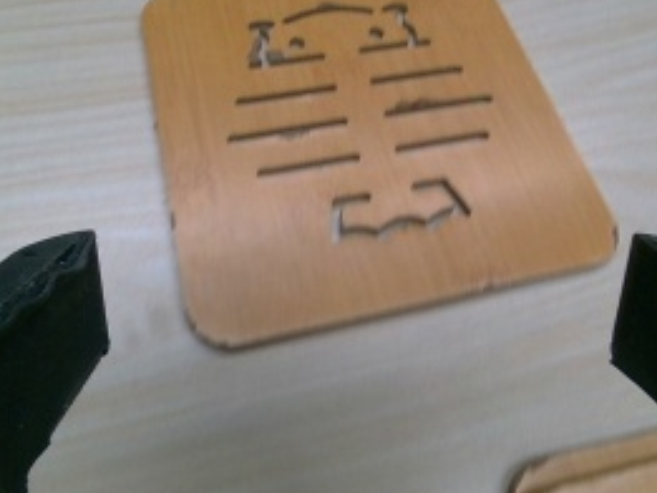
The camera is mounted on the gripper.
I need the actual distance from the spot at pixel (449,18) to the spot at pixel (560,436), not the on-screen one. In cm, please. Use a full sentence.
The 3D distance between the spot at pixel (449,18) and the spot at pixel (560,436) comes to 15.9 cm.
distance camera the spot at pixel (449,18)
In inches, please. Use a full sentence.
The spot at pixel (449,18) sits 8.6 in from the camera.
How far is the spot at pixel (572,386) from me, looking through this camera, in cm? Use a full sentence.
The spot at pixel (572,386) lies at roughly 16.2 cm from the camera.
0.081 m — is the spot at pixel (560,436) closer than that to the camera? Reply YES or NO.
NO
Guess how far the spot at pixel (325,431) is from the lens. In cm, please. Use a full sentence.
In camera coordinates, the spot at pixel (325,431) has a depth of 15.0 cm.
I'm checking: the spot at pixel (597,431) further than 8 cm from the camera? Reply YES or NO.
YES
